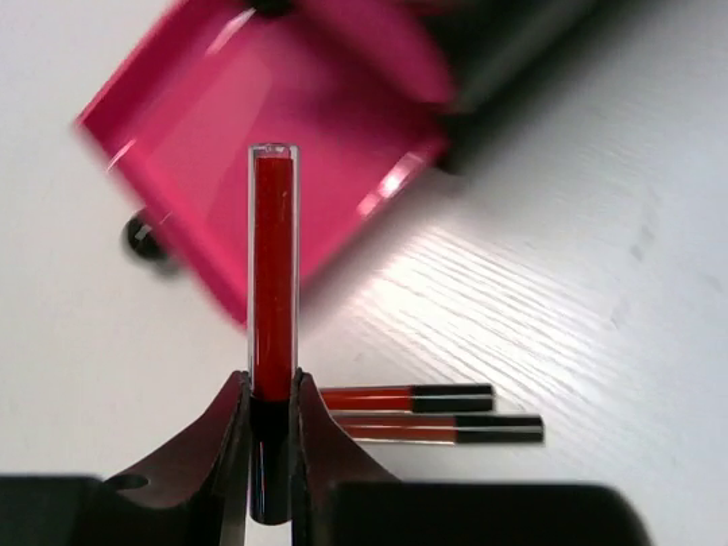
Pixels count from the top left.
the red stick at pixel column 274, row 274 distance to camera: 13cm
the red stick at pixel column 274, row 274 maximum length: 6cm
